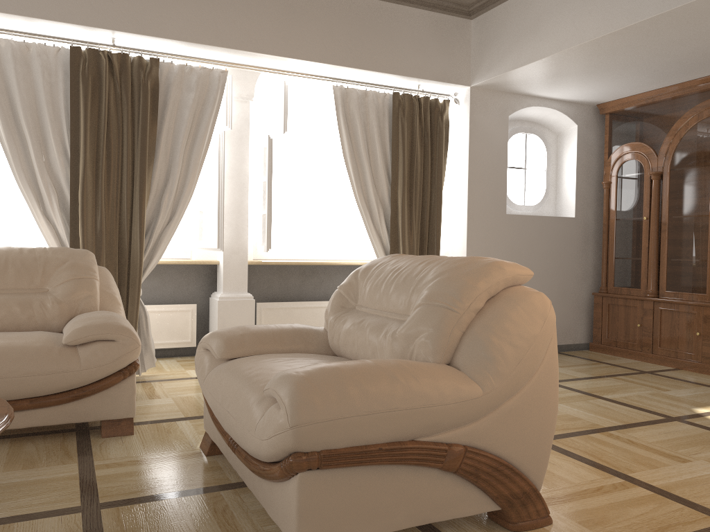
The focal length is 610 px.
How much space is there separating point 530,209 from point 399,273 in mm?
3642

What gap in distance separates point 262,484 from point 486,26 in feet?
13.9

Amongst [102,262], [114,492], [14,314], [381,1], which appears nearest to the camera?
[114,492]

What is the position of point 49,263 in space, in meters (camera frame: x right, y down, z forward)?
(-1.68, -0.01, 3.37)

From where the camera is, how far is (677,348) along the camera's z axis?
498cm

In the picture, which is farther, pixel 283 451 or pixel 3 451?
pixel 3 451

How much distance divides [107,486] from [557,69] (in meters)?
4.10

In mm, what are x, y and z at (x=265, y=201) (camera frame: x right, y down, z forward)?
(-743, -535, 5126)

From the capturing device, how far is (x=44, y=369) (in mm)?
2766

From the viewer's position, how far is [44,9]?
380 centimetres

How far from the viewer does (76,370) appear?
2.82m

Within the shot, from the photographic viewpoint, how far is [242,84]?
4.85 m

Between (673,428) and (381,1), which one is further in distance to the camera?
(381,1)

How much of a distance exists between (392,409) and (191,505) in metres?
0.90

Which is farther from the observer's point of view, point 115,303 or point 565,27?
point 565,27

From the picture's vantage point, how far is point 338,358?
257 cm

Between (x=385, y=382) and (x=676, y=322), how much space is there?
404 cm

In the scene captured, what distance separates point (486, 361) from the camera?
6.53 feet

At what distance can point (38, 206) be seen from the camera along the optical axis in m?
3.97

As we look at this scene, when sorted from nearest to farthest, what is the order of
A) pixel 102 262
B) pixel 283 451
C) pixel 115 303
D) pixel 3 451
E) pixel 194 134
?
pixel 283 451 < pixel 3 451 < pixel 115 303 < pixel 102 262 < pixel 194 134

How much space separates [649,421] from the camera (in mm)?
3373

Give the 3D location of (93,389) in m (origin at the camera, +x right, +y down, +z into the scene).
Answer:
(-1.23, 0.58, 2.88)

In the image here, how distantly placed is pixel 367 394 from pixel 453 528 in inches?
24.8
